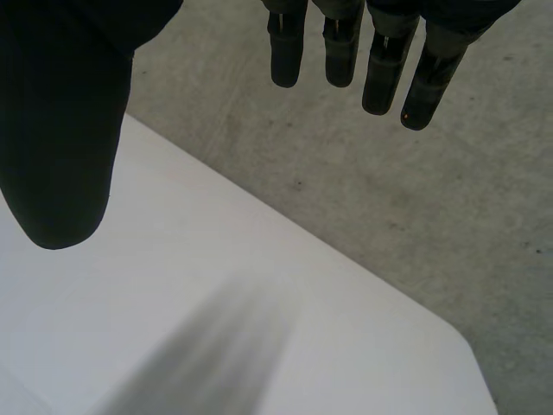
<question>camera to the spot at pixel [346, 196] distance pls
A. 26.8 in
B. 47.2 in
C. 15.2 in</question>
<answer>A. 26.8 in</answer>
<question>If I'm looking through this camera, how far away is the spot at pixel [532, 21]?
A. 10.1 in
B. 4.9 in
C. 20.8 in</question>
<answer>C. 20.8 in</answer>
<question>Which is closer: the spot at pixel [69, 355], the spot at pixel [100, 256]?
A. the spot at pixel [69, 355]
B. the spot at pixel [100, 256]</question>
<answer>A. the spot at pixel [69, 355]</answer>
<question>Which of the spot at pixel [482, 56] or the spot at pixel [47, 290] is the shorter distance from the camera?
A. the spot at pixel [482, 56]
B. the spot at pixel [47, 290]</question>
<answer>B. the spot at pixel [47, 290]</answer>
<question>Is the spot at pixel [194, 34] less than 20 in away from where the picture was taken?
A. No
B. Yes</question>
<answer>A. No</answer>
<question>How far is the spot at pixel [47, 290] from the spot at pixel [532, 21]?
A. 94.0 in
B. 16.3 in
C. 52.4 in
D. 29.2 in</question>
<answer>D. 29.2 in</answer>
